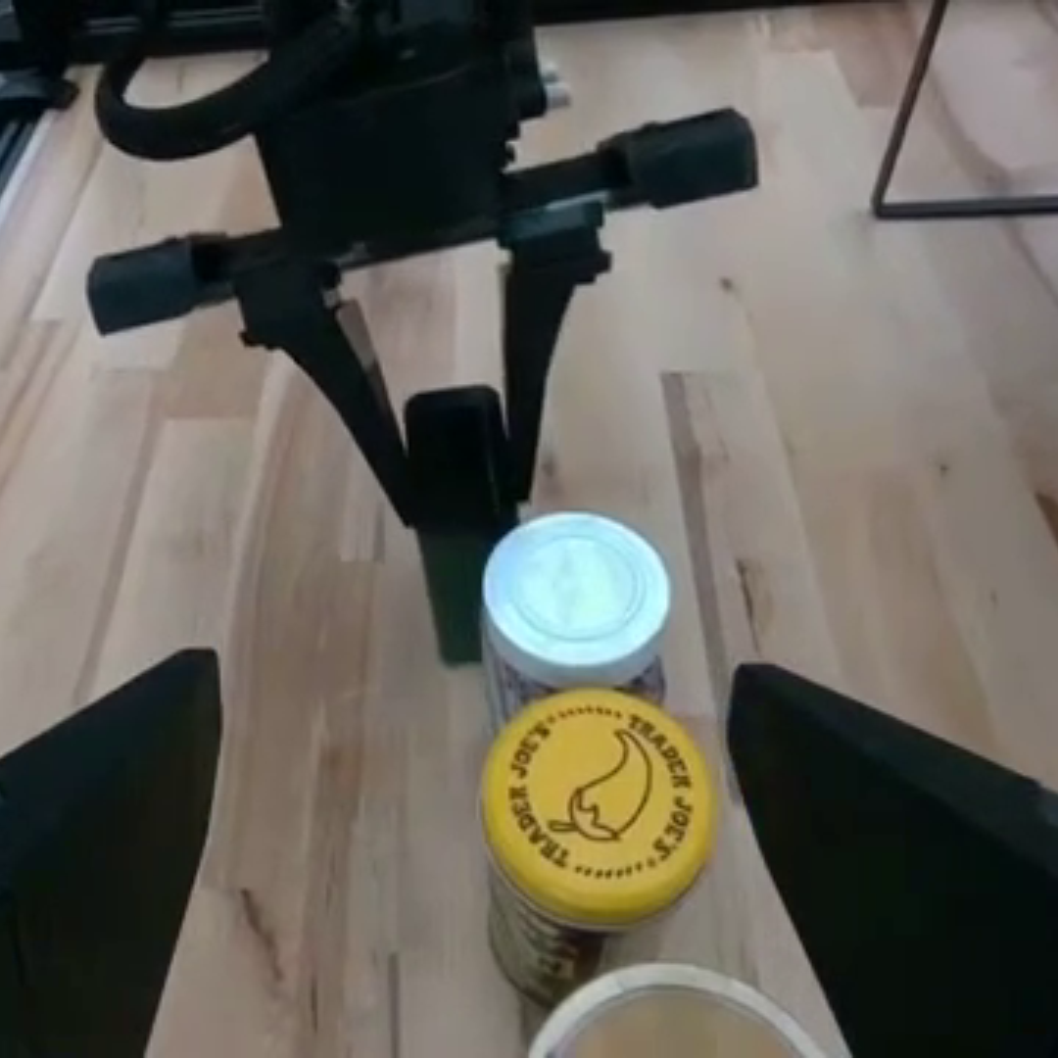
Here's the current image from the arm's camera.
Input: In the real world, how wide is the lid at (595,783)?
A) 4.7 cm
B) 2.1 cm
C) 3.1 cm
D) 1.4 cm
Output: A) 4.7 cm
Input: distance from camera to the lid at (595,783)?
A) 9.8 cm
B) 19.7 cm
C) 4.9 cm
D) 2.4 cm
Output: B) 19.7 cm
